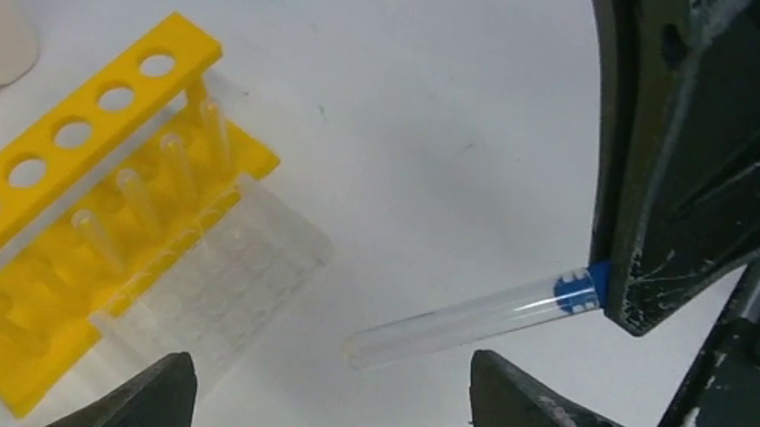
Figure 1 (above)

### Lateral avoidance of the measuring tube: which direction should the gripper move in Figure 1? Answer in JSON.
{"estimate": "left"}

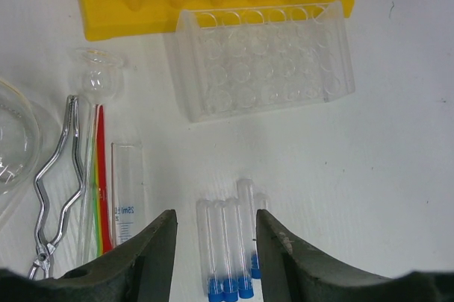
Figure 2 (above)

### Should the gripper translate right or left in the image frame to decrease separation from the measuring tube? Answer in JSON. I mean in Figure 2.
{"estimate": "left"}

